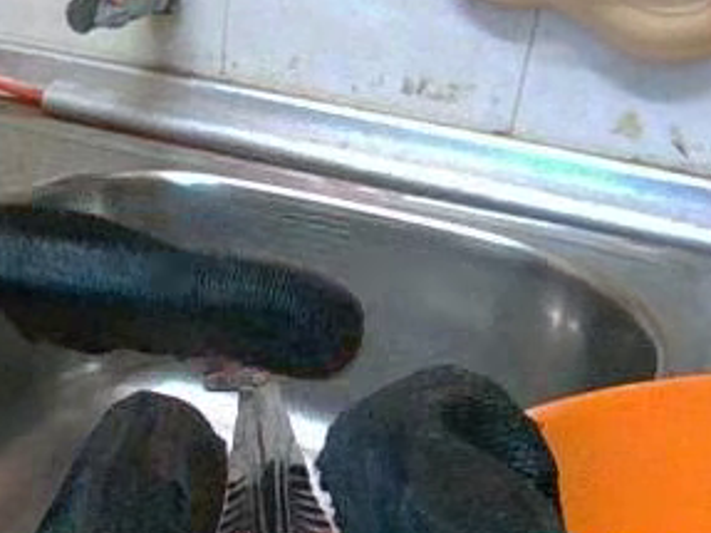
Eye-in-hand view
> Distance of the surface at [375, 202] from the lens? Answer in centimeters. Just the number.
54.7
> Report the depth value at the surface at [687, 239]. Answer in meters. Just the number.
0.534
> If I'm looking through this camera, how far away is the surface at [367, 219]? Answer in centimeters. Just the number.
53.8
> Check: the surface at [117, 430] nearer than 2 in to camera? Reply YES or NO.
NO
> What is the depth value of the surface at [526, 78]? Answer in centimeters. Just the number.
57.8
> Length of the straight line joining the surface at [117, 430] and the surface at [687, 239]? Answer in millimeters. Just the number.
483
